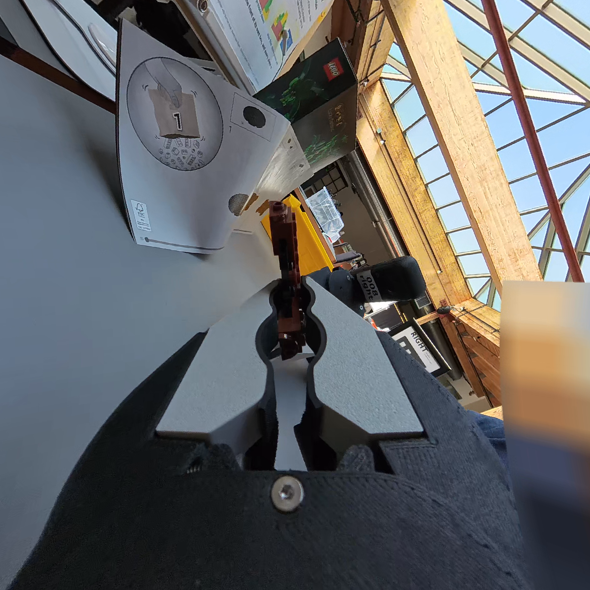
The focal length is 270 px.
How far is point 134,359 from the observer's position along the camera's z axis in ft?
0.591

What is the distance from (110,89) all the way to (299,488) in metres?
0.433

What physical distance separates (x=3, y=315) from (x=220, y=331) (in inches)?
4.53

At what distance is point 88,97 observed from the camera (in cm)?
28.1

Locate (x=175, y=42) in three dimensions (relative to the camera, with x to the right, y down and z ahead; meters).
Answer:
(-0.951, -2.015, 2.249)

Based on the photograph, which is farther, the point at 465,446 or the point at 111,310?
the point at 111,310

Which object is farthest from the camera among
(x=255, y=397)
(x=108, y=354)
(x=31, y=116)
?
(x=31, y=116)

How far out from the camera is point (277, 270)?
2.099 feet

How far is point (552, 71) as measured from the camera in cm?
493.9

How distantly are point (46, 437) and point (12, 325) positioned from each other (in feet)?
0.180

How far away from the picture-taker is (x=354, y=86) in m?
0.354

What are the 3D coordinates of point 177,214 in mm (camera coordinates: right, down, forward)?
(-123, -84, 289)

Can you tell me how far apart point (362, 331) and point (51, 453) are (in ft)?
0.478

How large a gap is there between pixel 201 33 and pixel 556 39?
713.7cm

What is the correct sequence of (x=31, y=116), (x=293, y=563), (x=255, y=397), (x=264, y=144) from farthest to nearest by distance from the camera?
(x=264, y=144)
(x=31, y=116)
(x=255, y=397)
(x=293, y=563)

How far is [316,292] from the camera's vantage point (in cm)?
11.9

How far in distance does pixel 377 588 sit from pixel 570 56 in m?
7.552

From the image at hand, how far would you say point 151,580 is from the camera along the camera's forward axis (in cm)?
3.9

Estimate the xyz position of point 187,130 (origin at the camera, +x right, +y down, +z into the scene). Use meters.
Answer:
(-0.105, -0.161, 0.273)

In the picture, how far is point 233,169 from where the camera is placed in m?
0.313

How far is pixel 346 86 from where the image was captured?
0.351 metres

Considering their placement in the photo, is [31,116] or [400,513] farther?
[31,116]

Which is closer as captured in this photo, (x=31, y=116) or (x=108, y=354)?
(x=108, y=354)
